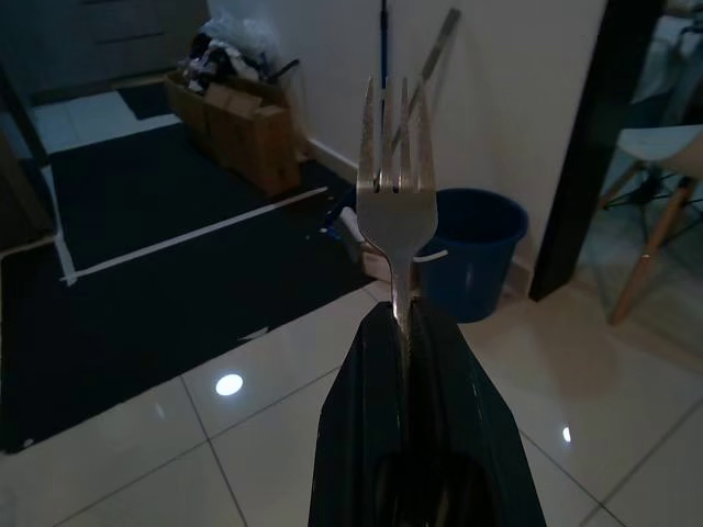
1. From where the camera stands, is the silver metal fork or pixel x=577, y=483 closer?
That would be the silver metal fork.
